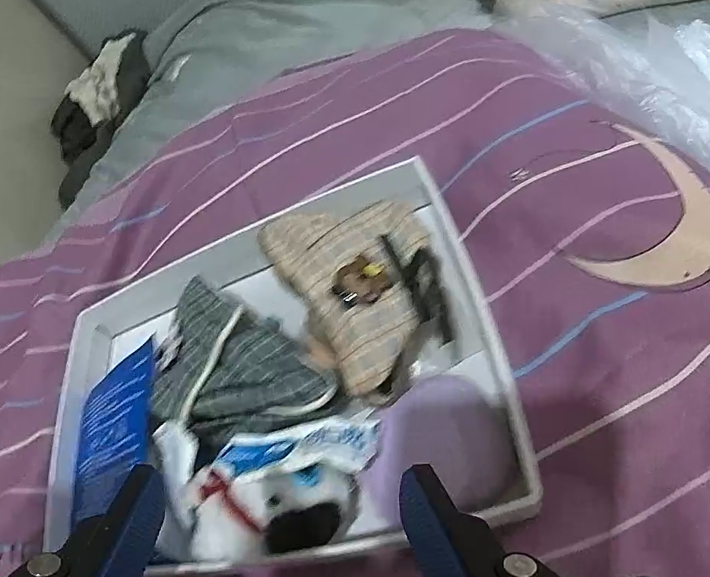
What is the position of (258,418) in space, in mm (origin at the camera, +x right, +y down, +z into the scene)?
(-43, 59, 204)

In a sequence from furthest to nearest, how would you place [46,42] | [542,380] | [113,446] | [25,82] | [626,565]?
[46,42] > [25,82] > [113,446] > [542,380] > [626,565]

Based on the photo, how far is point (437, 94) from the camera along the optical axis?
304 millimetres

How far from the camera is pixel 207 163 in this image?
35.3 centimetres

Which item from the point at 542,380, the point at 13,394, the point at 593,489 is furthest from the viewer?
the point at 13,394

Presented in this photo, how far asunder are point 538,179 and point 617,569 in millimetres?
190

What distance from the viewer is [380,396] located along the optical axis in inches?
7.85

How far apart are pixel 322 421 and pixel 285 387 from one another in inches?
0.88

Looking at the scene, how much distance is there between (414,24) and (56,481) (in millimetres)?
590

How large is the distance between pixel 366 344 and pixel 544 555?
114mm

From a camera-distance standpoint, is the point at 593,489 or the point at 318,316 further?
the point at 318,316

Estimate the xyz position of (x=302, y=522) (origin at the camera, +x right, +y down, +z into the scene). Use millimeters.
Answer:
(-19, 92, 166)

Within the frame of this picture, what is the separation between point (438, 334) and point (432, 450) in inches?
2.15

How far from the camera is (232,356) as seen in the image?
0.701 ft

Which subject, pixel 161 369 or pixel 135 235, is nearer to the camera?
pixel 161 369

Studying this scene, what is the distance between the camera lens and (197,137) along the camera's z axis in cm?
37.8

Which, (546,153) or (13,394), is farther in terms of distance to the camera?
(13,394)

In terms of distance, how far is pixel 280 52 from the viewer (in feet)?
1.749

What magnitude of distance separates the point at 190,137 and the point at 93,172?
28.4 cm

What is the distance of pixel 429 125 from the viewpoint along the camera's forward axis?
0.971 feet

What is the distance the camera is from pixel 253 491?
0.589ft

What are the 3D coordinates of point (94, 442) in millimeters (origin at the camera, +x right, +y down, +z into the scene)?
(-155, 90, 237)

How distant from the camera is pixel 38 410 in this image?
0.907 ft
